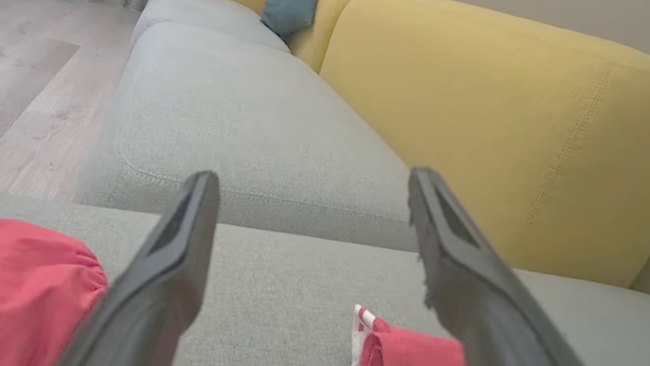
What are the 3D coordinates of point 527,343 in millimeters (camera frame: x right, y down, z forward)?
(27, 22, 68)

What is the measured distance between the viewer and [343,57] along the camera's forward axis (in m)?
1.520

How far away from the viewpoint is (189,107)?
2.574 feet

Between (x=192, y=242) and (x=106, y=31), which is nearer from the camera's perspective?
(x=192, y=242)

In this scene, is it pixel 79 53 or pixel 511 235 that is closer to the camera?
pixel 511 235

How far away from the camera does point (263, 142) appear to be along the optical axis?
0.744 meters

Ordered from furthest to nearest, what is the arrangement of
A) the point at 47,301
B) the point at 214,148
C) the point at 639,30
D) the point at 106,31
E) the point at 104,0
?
the point at 104,0
the point at 106,31
the point at 639,30
the point at 214,148
the point at 47,301

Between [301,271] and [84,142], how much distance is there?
3.658 ft

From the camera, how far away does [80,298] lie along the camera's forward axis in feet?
0.880

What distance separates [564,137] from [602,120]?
0.184ft

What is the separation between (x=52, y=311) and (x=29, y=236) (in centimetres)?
6.3

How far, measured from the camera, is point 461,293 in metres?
0.080

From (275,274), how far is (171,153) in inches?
11.84

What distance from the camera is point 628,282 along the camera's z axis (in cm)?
86.2

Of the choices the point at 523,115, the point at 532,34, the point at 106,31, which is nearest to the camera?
the point at 523,115

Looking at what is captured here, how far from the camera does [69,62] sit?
1.897 meters

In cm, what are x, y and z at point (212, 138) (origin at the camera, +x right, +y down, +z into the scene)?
(-16.5, -6.5, 70.4)

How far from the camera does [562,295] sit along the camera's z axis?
580 millimetres

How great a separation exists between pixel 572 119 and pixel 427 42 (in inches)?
18.00

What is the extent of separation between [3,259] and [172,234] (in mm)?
235

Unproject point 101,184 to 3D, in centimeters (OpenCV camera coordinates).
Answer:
(-28.7, 0.2, 61.8)

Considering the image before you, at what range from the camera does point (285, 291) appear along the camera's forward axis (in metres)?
0.405

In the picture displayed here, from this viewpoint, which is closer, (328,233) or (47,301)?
(47,301)
